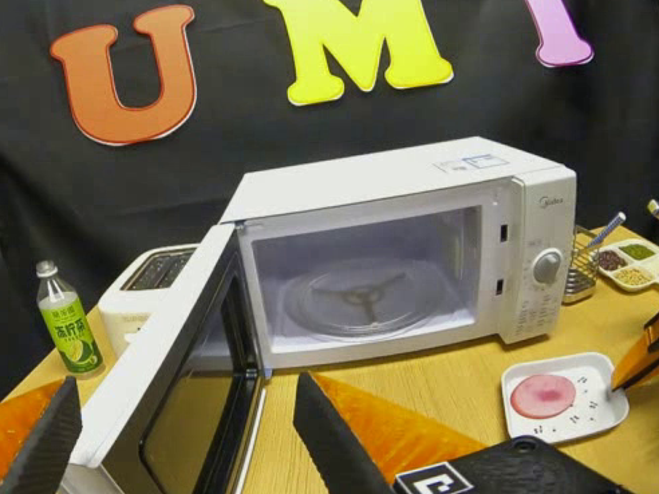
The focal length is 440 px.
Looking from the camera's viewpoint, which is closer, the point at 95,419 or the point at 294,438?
the point at 95,419

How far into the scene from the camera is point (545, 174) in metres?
0.433

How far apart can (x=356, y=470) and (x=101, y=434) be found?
0.379 feet

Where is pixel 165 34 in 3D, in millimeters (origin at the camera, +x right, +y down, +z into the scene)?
(-290, -462, 676)

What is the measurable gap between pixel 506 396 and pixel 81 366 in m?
0.542

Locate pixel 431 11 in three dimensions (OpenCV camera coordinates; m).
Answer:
(0.251, -0.527, 0.749)

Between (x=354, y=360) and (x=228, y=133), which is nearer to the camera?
(x=354, y=360)

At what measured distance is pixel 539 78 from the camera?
2.583 ft

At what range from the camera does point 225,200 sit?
0.806 metres

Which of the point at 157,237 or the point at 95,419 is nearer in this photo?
the point at 95,419

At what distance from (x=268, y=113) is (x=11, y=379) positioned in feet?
2.918

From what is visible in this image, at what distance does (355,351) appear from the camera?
20.49 inches

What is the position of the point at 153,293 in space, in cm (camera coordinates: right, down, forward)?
(-19.6, 6.4, 45.3)

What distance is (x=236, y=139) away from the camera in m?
0.780

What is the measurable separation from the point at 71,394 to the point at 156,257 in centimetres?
47.9

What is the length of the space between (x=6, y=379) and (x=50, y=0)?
38.15 inches

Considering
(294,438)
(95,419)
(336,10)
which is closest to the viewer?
(95,419)

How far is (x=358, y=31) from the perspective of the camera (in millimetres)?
751

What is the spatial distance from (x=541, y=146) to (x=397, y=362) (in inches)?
25.09

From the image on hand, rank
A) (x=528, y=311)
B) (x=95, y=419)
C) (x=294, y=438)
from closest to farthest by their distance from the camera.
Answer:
(x=95, y=419) → (x=294, y=438) → (x=528, y=311)

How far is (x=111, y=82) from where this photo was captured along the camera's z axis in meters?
0.680

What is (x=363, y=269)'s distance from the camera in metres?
0.685

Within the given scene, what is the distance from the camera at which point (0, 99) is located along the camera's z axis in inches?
24.13
